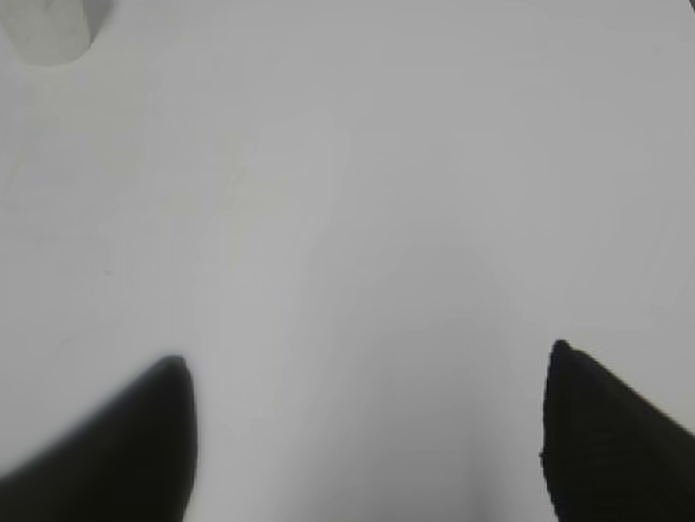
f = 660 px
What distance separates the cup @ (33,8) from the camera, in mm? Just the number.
471

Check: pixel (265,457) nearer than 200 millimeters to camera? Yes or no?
No.

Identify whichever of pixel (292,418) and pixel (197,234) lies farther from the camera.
pixel (197,234)

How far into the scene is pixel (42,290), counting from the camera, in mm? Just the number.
396

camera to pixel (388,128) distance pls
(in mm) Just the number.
473

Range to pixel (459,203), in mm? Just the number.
434

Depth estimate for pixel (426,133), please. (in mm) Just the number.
470

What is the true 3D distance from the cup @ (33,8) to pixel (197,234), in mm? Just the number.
205

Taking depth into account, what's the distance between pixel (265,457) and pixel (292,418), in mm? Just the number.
24

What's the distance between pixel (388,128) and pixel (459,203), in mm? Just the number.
81

